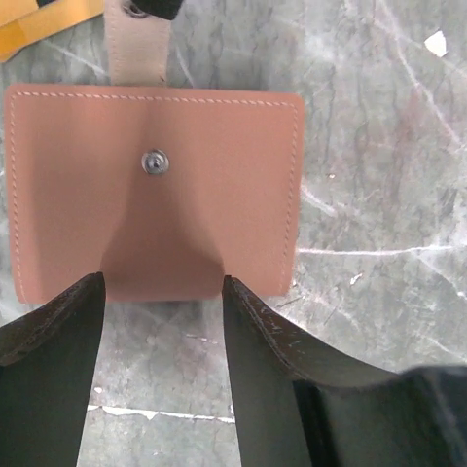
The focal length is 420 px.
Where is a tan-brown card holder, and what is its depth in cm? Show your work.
Position in the image: (179, 228)
Edge pixels: (7, 193), (299, 193)
Size in pixels = 299 - 7 = 292 px
Physical size ≈ 10.5 cm
Distance from the camera = focal length * physical size / size in pixels = 420 * 10.5 / 292 = 15.1 cm
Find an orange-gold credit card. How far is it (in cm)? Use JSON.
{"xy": [10, 41], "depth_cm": 15.8}
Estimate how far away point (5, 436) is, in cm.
6.5
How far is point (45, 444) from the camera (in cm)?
8.4
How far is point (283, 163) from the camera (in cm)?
15.3
